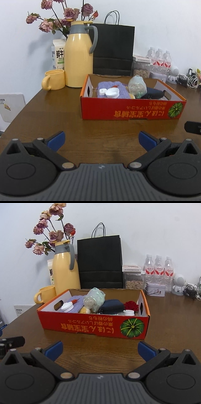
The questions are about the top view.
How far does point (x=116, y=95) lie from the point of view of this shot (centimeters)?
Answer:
32.3
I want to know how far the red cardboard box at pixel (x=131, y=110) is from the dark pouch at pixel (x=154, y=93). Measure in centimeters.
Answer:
10.3
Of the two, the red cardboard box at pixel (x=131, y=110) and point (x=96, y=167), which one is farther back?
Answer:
red cardboard box at pixel (x=131, y=110)
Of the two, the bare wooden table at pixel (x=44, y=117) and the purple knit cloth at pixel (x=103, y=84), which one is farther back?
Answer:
purple knit cloth
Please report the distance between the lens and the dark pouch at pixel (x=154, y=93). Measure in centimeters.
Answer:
33.3
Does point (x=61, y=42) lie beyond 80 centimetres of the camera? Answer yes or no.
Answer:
No
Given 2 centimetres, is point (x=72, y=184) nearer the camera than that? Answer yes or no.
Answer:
No
